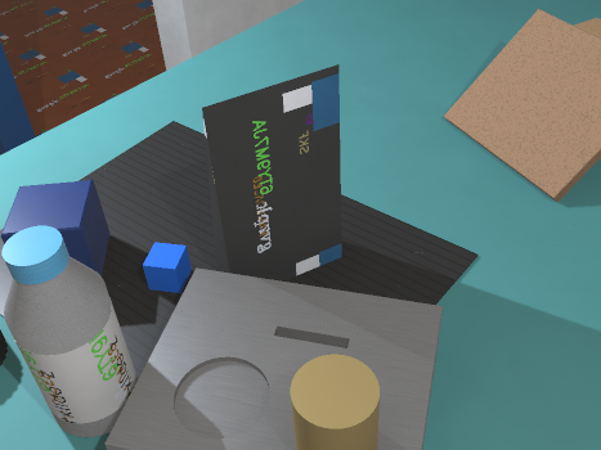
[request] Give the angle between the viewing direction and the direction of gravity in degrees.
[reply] 49
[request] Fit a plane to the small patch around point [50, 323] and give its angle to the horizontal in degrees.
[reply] 61
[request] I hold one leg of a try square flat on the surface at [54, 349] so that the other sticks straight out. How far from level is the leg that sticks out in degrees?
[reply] 0
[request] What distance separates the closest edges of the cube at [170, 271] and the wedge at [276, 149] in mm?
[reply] 21
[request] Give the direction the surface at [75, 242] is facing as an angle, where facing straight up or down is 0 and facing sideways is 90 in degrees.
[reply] 90
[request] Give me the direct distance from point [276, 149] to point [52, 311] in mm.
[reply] 164
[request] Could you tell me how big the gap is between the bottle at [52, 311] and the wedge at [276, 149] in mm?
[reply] 87
